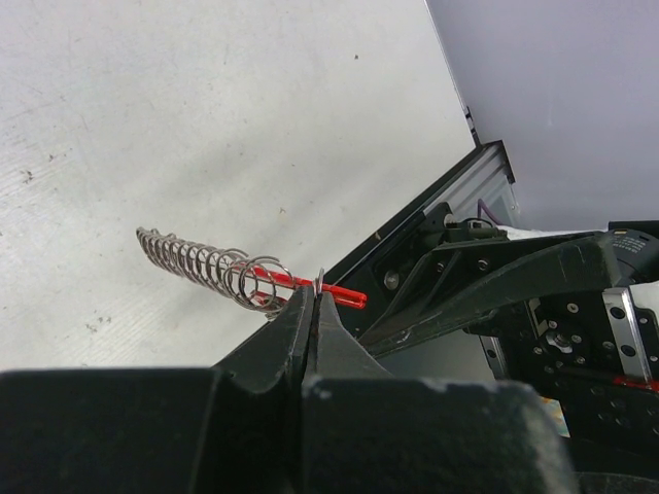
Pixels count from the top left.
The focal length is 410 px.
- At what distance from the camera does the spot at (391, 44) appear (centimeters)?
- about 62.2 cm
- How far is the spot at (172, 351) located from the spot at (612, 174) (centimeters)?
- about 73.2 cm
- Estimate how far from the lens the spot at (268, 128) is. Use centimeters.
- about 50.3 cm
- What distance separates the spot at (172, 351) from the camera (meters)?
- about 0.445 m
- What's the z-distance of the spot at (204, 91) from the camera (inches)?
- about 17.9 in
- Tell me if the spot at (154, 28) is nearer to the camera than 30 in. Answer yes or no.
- yes
